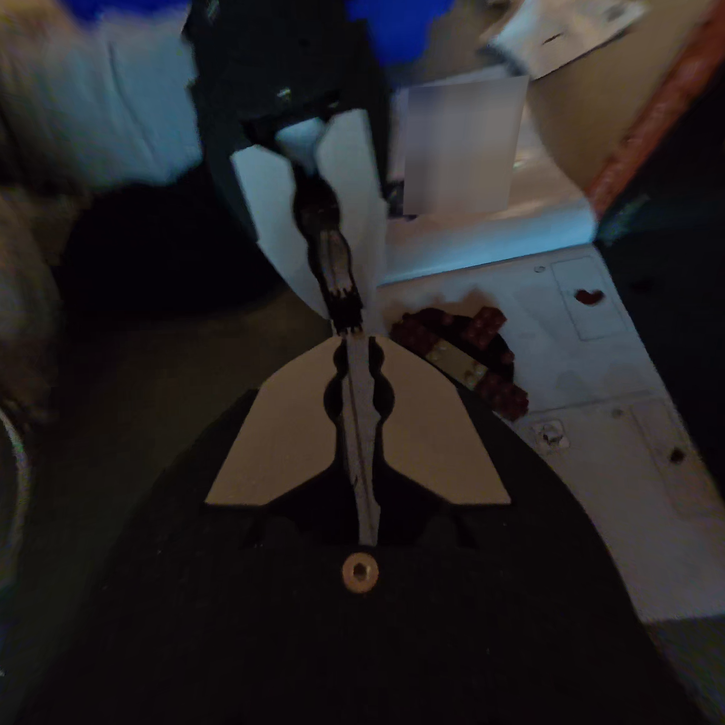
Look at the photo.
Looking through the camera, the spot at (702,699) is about 12.3 centimeters away.
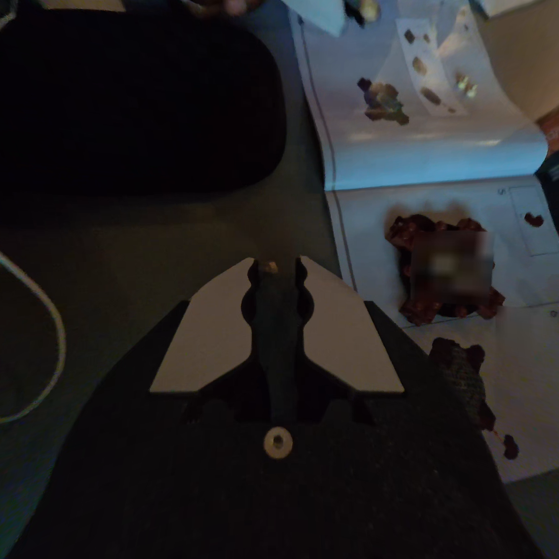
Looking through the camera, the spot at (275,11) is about 19.7 centimeters away.
